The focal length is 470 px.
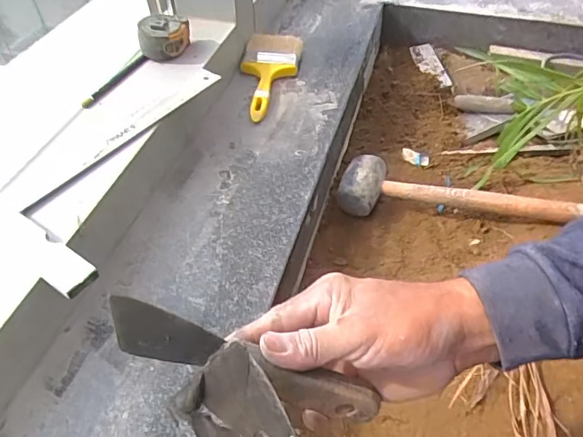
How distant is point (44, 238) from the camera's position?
1.528ft

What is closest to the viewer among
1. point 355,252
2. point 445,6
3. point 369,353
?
point 369,353

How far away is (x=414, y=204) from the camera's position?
28.83 inches

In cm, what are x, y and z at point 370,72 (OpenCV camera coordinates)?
(16.4, -30.2, 96.2)

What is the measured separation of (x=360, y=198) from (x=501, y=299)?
0.423 metres

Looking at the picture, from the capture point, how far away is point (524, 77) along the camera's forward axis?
2.421ft

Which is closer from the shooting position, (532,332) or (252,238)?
(532,332)

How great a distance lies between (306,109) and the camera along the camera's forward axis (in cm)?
75.2

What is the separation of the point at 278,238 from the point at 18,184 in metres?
0.300

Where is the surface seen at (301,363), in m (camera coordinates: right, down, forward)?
(0.006, 0.082, 0.264)

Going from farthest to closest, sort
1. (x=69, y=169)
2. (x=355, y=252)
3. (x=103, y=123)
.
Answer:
1. (x=355, y=252)
2. (x=103, y=123)
3. (x=69, y=169)

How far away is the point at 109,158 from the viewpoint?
561mm

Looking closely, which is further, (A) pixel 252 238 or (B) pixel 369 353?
(A) pixel 252 238

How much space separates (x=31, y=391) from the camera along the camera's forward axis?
0.451 meters

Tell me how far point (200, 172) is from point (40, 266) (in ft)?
0.842

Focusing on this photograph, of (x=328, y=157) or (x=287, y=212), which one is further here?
(x=328, y=157)

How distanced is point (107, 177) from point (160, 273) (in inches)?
5.05

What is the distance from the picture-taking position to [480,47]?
984mm

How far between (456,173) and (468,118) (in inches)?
6.16

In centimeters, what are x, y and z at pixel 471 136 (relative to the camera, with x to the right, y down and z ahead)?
(32.5, -14.8, 84.1)

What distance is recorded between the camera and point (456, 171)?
0.784 metres

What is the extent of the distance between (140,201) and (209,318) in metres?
0.178

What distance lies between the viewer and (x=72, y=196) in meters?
0.517
